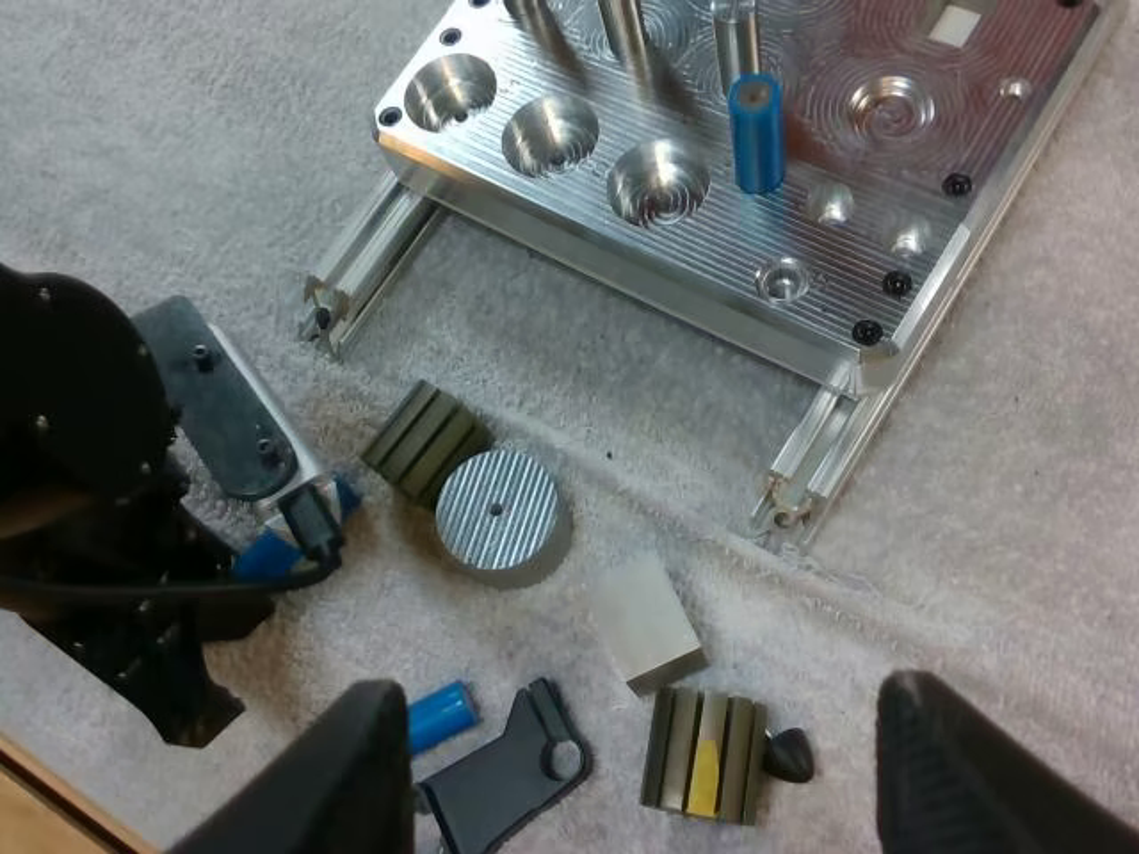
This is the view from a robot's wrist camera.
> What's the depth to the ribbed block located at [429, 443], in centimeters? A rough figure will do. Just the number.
43
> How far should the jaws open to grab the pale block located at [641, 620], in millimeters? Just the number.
31
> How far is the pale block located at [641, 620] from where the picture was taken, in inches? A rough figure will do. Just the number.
15
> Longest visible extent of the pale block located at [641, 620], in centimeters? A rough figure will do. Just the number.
5
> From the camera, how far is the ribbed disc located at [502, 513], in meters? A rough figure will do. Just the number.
0.42
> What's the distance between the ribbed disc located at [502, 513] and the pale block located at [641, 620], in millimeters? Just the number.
71
